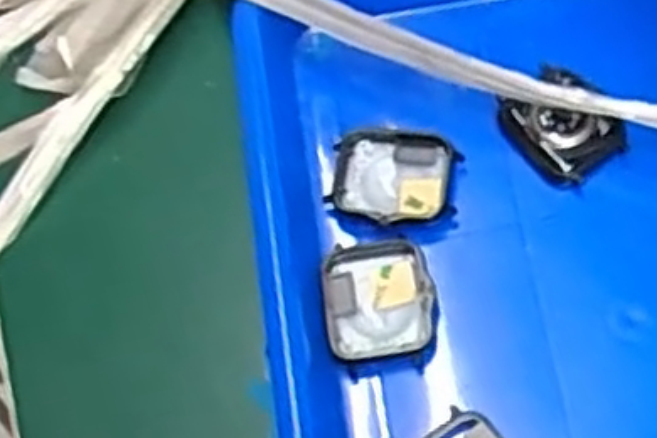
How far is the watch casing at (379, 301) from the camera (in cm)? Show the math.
Endpoints: (380, 240), (380, 360)
Actual size ≈ 4.3 cm
Size in pixels = 360 - 240 = 120 px
Focal length ≈ 1080 px
Distance = focal length * actual size / size in pixels = 1080 * 4.3 / 120 = 38.7 cm
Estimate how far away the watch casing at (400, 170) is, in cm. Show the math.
Endpoints: (332, 176), (453, 176)
Actual size ≈ 4.6 cm
Size in pixels = 453 - 332 = 121 px
Distance = focal length * actual size / size in pixels = 1080 * 4.6 / 121 = 41.1 cm
